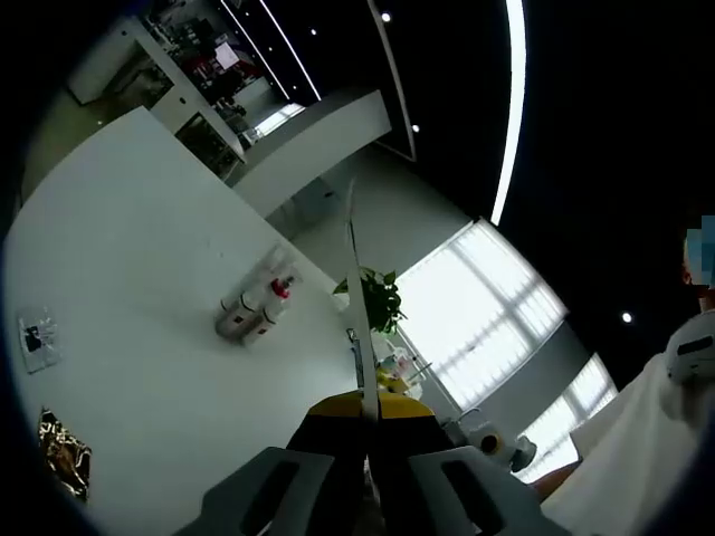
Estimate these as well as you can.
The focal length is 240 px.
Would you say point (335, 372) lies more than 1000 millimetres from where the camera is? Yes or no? No
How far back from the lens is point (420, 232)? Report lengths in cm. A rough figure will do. 295 centimetres.
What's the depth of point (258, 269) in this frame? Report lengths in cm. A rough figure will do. Roughly 35 centimetres from the viewpoint.
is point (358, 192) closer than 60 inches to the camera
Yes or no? No
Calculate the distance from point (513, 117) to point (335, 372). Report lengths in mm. It's about 1940 millimetres.
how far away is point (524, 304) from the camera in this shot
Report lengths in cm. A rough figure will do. Looks like 238 centimetres.
